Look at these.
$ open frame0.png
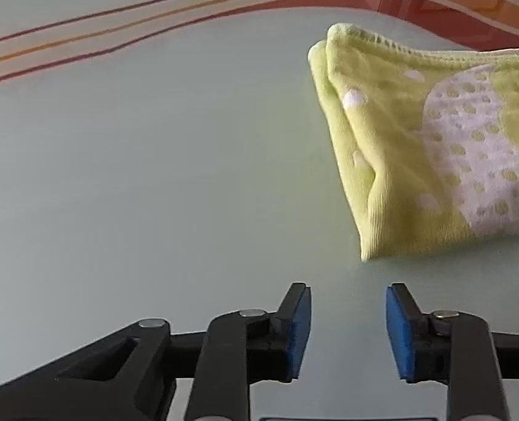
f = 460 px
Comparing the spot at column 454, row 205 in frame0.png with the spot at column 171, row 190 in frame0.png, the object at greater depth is the spot at column 171, row 190 in frame0.png.
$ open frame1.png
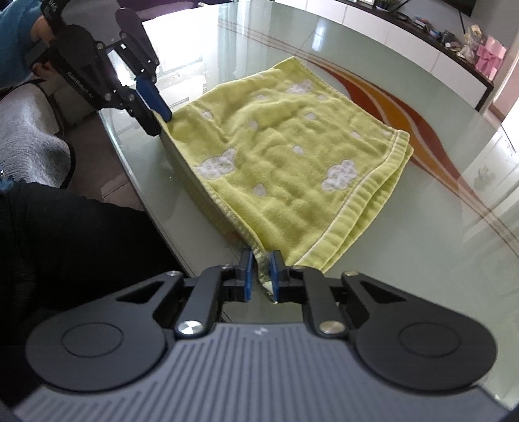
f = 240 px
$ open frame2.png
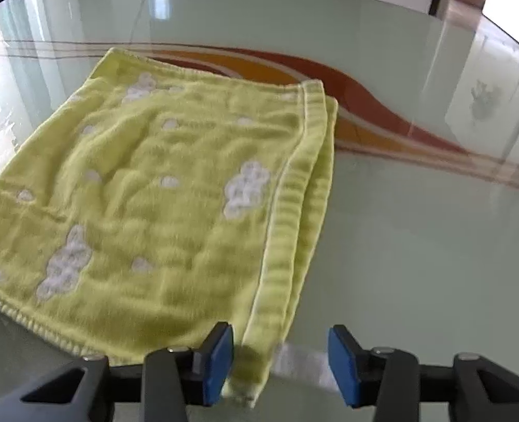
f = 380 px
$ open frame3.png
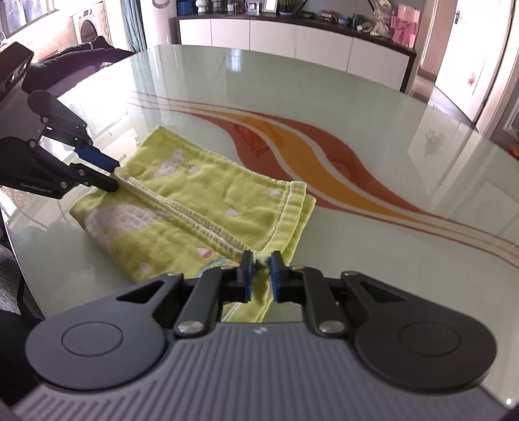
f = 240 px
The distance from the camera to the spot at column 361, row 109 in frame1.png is 27.9 centimeters.
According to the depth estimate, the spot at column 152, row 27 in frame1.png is 47.3 centimeters from the camera.
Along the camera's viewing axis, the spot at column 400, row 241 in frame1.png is 20.0 centimeters out.
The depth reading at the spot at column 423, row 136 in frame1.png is 29.6 centimeters.
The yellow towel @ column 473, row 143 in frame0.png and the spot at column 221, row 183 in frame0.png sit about 12.2 centimeters from each other.
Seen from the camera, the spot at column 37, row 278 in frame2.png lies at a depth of 18.6 centimeters.
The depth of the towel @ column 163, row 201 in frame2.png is 22.2 centimeters.
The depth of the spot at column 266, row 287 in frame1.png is 16.4 centimeters.
